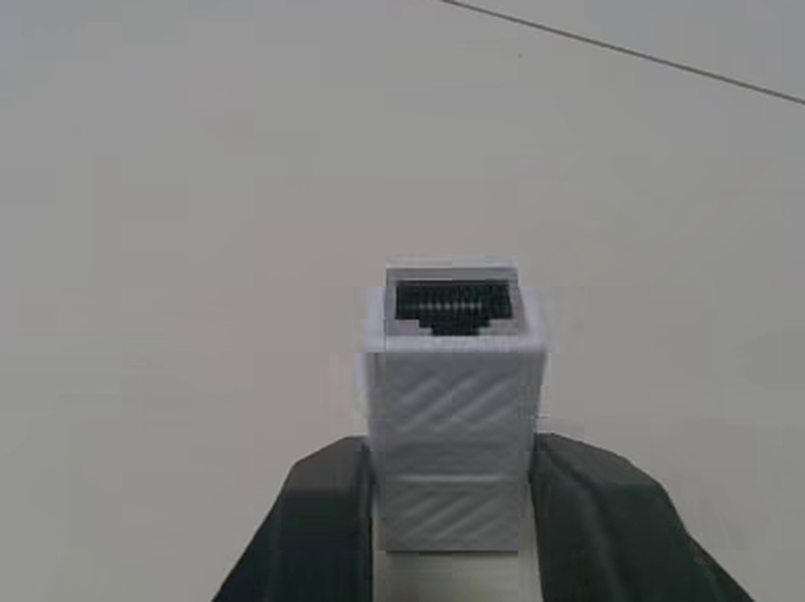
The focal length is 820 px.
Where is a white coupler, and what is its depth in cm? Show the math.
Position in the image: (446, 374)
Edges: (368, 407), (539, 407)
Apparent size = 539 - 368 = 171 px
True size ≈ 1.9 cm
Distance = focal length × true size / apparent size = 820 × 1.9 / 171 = 9.1 cm
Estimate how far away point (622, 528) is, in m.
0.07
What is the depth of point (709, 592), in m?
0.06
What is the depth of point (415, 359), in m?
0.09
